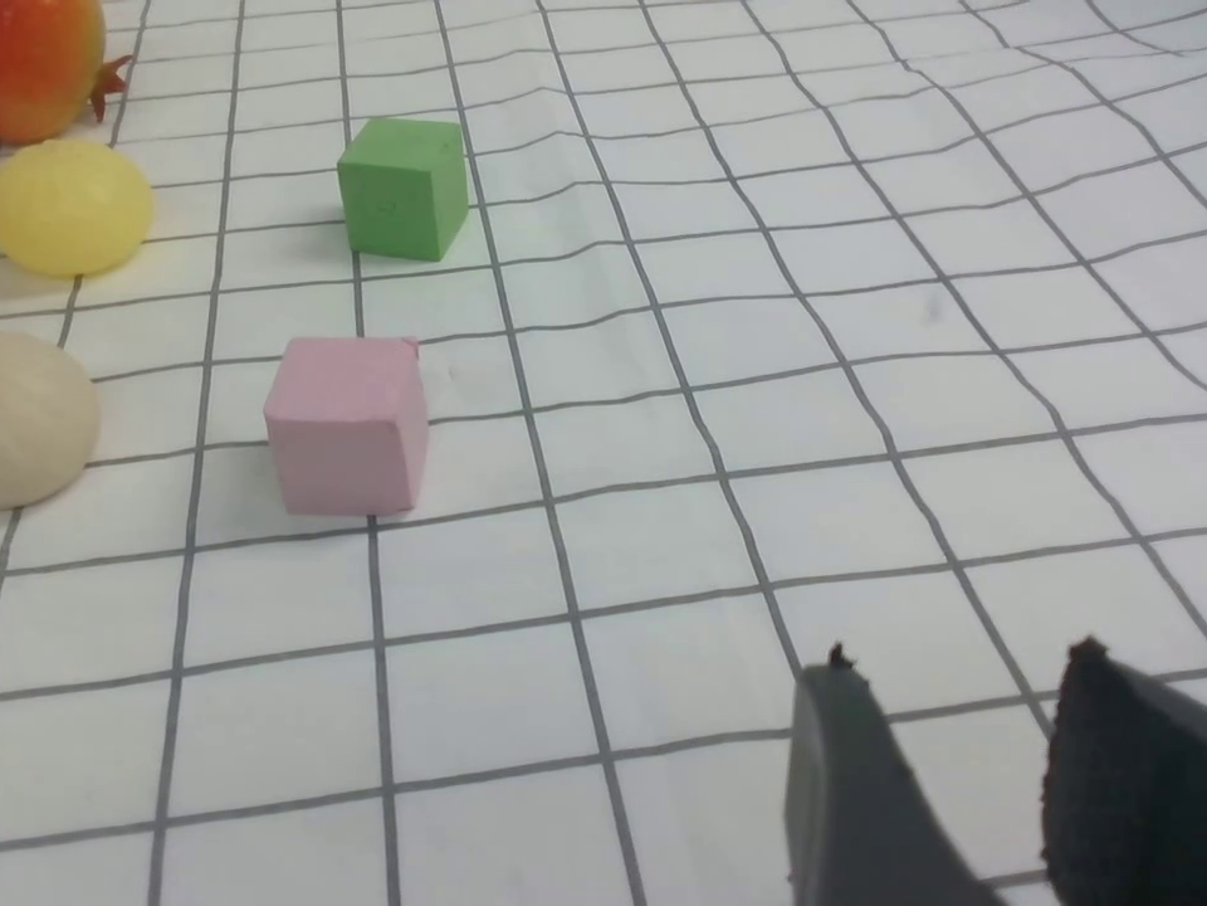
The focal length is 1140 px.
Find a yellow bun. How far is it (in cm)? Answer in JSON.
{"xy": [69, 190], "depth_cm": 37.6}
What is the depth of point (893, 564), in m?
0.277
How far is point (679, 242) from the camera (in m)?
0.388
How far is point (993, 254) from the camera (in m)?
0.368
